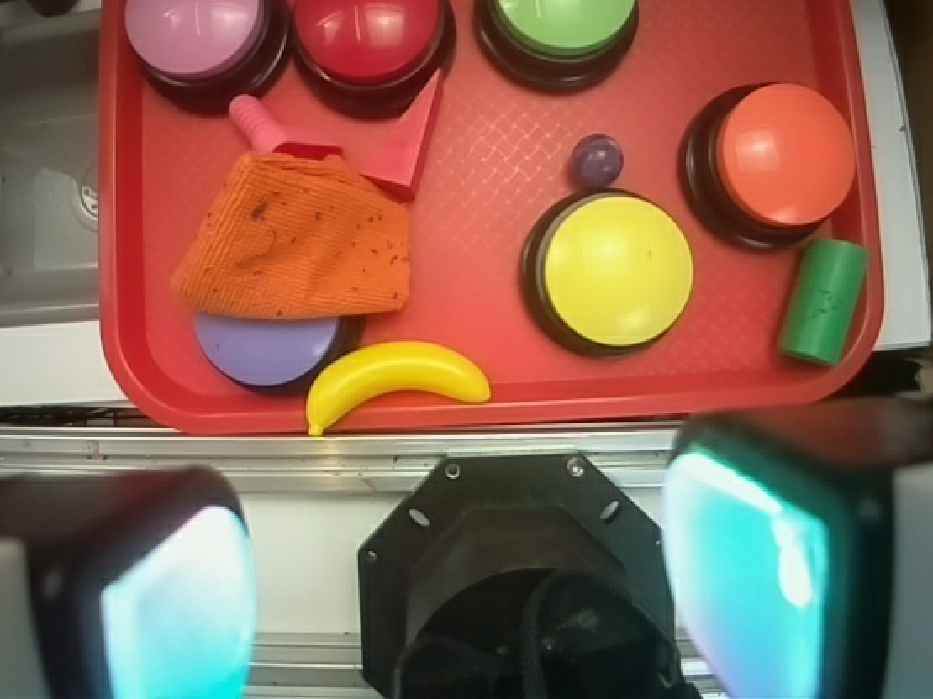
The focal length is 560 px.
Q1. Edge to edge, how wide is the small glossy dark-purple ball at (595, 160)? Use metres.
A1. roughly 0.026 m

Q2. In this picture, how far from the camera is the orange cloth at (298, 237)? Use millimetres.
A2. The orange cloth at (298, 237) sits about 225 mm away.

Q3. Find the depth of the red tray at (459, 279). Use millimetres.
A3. The camera is 290 mm from the red tray at (459, 279).

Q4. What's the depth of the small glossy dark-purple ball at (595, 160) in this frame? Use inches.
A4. Close to 10.6 in.

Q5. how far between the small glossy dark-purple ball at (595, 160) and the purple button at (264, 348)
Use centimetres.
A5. Straight line: 18.2 cm.

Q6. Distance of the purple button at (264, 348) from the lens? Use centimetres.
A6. The camera is 26.0 cm from the purple button at (264, 348).

